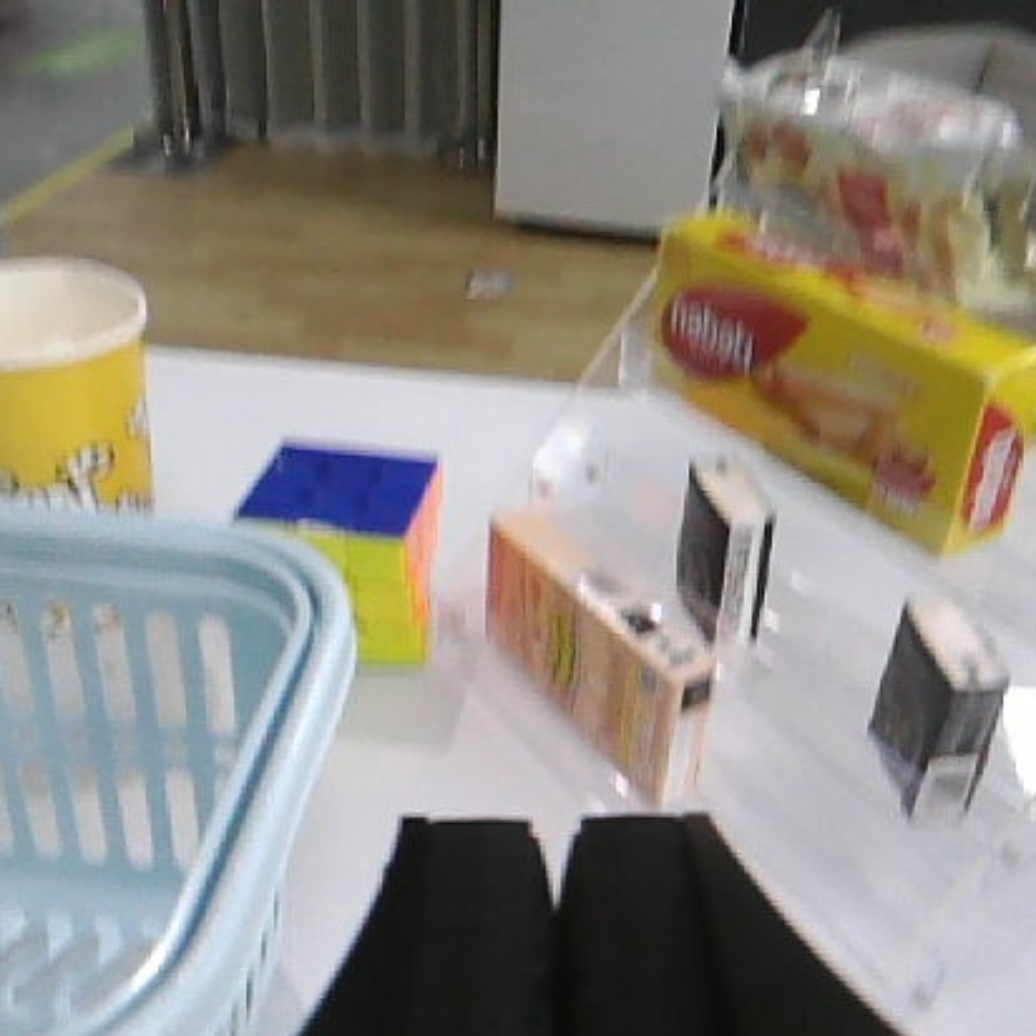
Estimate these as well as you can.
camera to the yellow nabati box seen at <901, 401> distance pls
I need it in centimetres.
approximately 49.2 cm
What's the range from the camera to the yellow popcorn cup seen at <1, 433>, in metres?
approximately 0.579 m
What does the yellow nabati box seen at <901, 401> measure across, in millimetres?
approximately 85 mm
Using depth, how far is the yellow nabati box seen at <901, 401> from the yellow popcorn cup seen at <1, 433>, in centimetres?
approximately 40.3 cm
